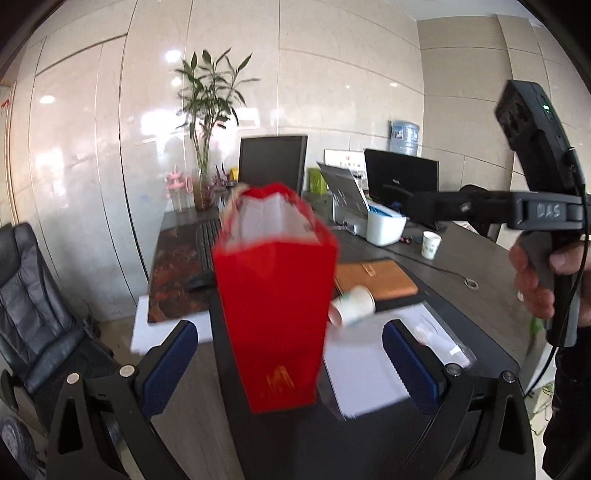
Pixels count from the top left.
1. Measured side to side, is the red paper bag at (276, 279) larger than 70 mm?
yep
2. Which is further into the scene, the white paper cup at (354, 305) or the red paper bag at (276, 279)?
the white paper cup
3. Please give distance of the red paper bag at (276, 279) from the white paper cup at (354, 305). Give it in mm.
301 mm
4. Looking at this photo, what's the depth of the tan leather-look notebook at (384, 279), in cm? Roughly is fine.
58 cm
